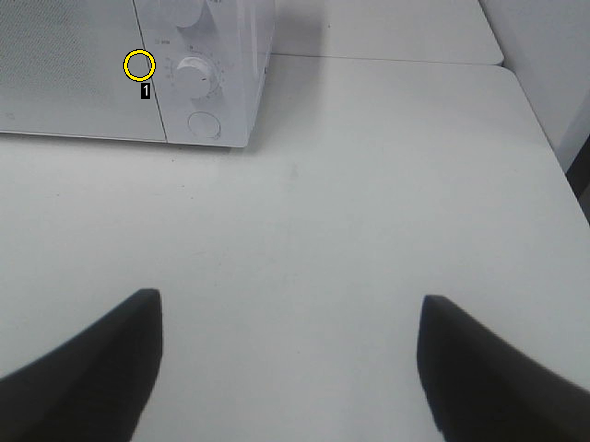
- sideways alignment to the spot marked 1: Left: 143 mm
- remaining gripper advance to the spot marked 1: 368 mm
